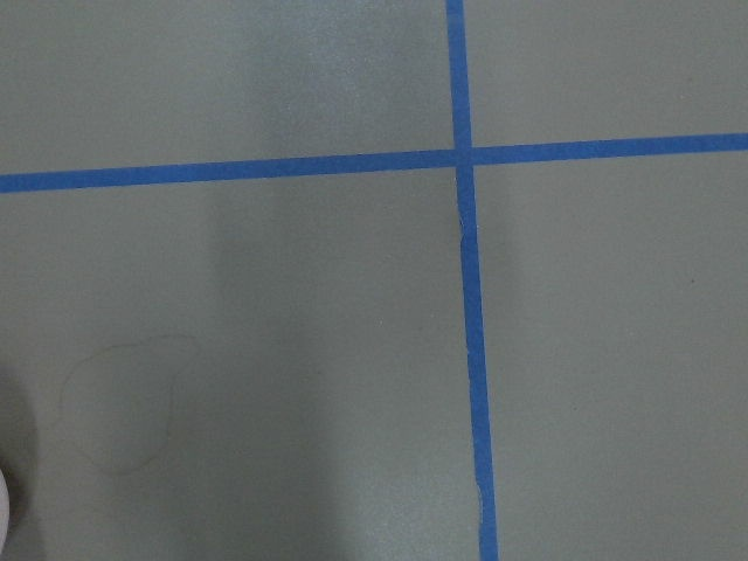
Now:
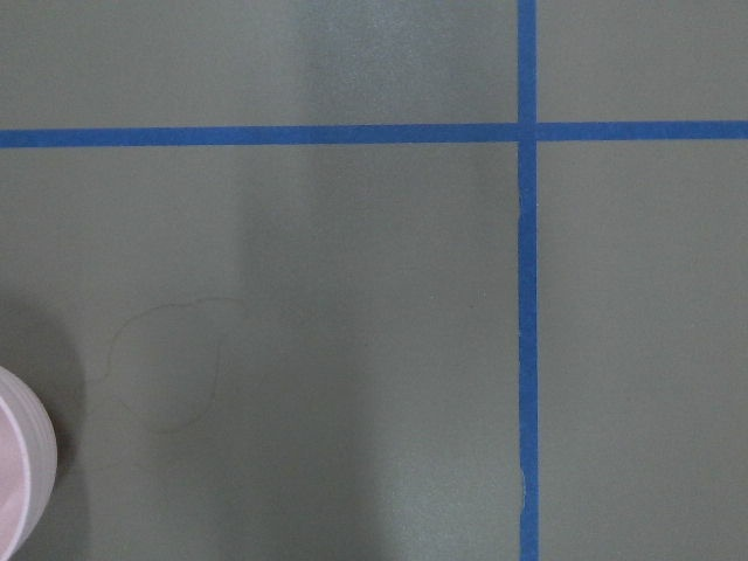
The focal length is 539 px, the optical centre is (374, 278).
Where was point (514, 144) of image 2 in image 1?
[452, 169]
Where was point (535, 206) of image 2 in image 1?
[476, 228]
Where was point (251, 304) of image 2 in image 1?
[203, 339]
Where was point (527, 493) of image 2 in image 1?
[485, 508]
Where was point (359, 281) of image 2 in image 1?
[309, 309]
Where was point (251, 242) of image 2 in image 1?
[200, 277]
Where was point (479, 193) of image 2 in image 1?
[422, 218]
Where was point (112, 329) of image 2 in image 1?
[62, 372]
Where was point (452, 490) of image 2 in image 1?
[412, 510]
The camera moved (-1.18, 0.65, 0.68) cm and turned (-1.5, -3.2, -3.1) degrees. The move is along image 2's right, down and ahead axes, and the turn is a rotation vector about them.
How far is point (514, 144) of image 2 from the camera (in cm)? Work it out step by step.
Same point in image 1: (452, 169)
Lens distortion: small
Corrected for the turn = (452, 169) rotated by (1.5, 3.2, 3.1) degrees = (490, 158)
Shift in x = 490 - 514 = -24 px
Pixels from centre = 490 - 374 = 116 px
Depth = (focal length × move right - pixels from centre × move ahead) / shift = (539 × (-1.18) - 116 × 0.68) / (-24) = (-636.02 - 78.88) / (-24) = -714.9 / (-24) = 29.8 cm
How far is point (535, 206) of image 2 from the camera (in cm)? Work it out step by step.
Same point in image 1: (476, 228)
Lens distortion: small
Corrected for the turn = (476, 228) rotated by (1.5, 3.2, 3.1) degrees = (511, 220)
Shift in x = 511 - 535 = -24 px
Pixels from centre = 511 - 374 = 137 px
Depth = (focal length × move right - pixels from centre × move ahead) / shift = (539 × (-1.18) - 137 × 0.68) / (-24) = (-636.02 - 93.16) / (-24) = -729.18 / (-24) = 30.4 cm
